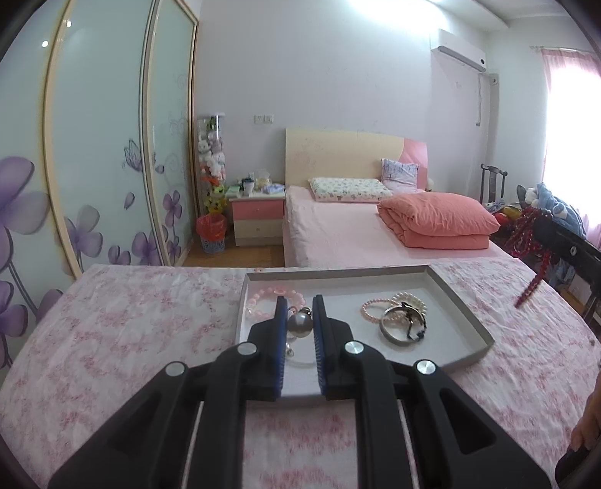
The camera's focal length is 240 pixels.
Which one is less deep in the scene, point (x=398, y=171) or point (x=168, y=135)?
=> Point (x=168, y=135)
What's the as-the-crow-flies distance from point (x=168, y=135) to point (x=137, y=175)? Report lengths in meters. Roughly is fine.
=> 0.5 metres
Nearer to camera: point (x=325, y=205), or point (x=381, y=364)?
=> Point (x=381, y=364)
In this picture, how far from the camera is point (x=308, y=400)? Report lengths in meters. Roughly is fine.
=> 0.2 metres
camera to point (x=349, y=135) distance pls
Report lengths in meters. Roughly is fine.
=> 2.0 metres
